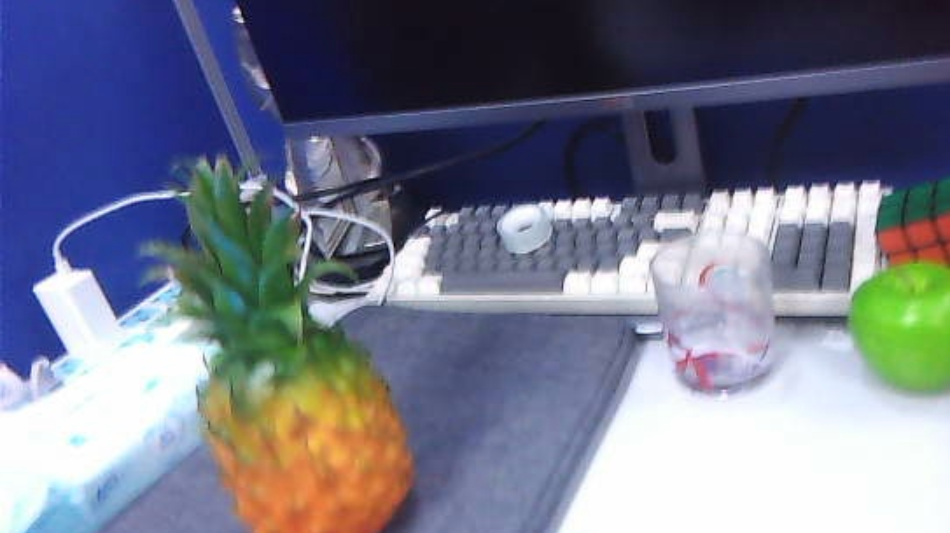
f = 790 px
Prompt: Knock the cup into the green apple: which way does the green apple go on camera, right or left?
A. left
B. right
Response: B

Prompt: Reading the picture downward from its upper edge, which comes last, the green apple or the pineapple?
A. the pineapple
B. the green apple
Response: A

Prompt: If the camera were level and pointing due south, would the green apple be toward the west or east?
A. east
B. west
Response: B

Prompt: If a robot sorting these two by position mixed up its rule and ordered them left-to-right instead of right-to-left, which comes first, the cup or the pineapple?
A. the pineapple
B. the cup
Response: A

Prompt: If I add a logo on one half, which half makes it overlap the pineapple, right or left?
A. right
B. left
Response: B

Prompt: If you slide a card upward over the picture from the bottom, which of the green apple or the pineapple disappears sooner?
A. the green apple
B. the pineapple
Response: B

